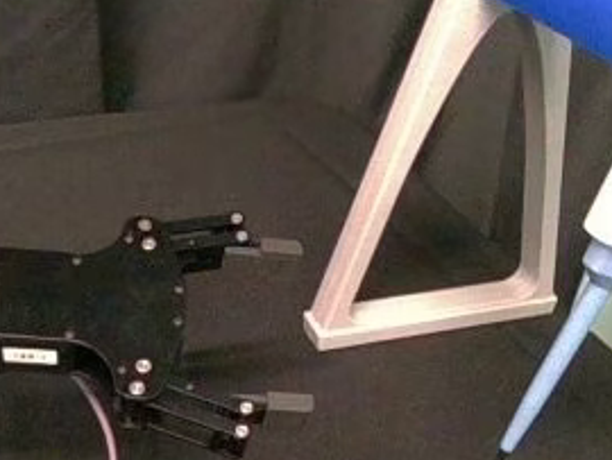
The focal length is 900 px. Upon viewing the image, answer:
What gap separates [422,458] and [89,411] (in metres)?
0.17

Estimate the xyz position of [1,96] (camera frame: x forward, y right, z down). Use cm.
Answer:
(72.8, -24.9, -10.8)

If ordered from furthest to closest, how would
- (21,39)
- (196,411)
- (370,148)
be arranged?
(370,148) → (21,39) → (196,411)

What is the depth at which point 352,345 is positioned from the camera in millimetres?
529

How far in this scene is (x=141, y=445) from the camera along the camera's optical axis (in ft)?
1.43

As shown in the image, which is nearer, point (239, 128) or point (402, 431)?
point (402, 431)

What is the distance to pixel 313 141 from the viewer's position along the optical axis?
77.1 cm

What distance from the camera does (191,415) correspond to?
33.4 centimetres

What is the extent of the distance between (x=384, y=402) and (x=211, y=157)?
30.9 cm

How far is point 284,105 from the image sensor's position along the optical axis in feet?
2.71

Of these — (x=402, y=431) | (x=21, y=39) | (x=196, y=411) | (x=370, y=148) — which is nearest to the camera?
(x=196, y=411)

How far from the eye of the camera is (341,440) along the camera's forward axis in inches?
18.06

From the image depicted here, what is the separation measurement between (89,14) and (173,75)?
96 millimetres

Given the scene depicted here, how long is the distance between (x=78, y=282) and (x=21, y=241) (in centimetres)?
26.9

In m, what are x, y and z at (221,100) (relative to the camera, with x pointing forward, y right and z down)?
(0.821, -0.078, -0.114)

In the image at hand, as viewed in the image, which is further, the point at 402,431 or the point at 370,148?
the point at 370,148

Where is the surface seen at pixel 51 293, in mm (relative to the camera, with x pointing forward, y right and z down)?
(343, -100, 25)

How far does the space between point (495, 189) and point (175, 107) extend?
1.055ft

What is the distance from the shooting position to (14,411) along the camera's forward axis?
0.44 meters

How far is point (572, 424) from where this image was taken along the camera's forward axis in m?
0.49

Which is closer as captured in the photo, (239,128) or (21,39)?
(21,39)

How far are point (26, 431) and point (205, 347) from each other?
0.12 metres

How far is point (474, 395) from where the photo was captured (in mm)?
502
